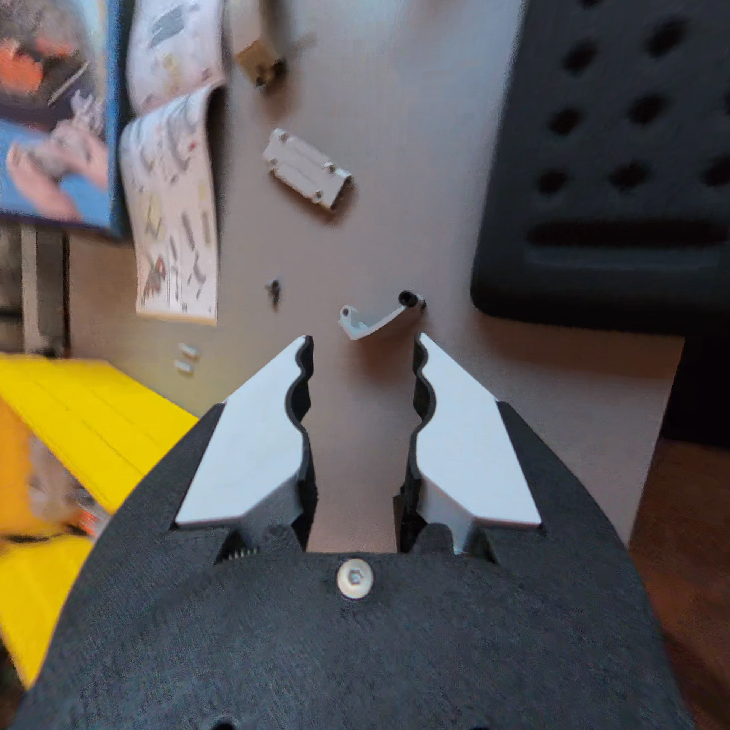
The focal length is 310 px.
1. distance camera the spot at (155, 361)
0.304 metres
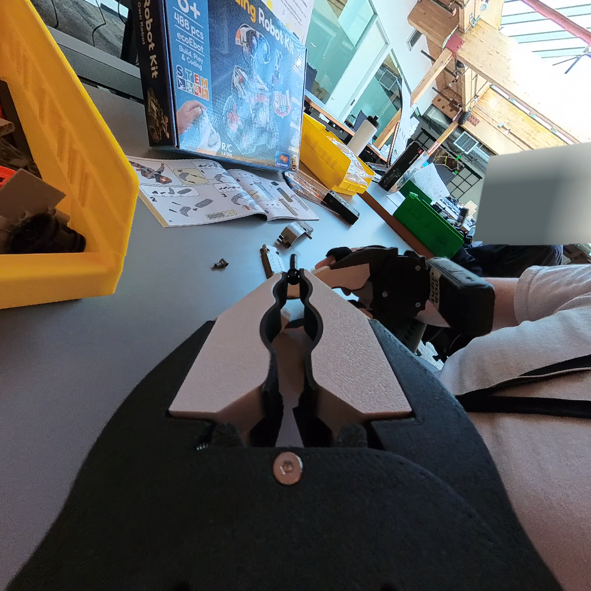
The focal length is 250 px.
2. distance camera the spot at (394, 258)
0.250 metres
